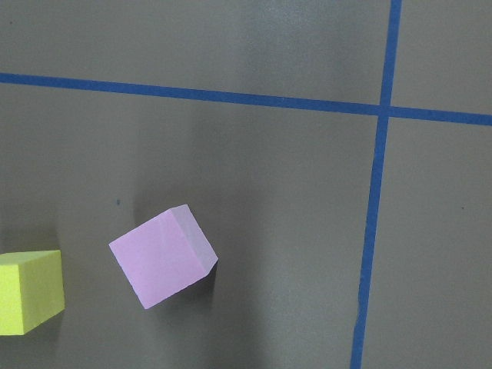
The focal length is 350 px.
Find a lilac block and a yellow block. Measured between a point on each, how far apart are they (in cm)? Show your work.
Lilac block: at (162, 256), depth ≈ 29.1 cm
Yellow block: at (27, 291), depth ≈ 30.6 cm
Gap in the image plane ≈ 12.6 cm
Depth gap = 30.6 − 29.1 = 1.5 cm
Straight-line distance = √(gap in the image plane² + depth gap²) = √(12.6² + 1.5²) = 12.7 cm
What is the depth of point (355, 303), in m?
0.342
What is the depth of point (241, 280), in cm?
35.0
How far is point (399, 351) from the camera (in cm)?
34.0
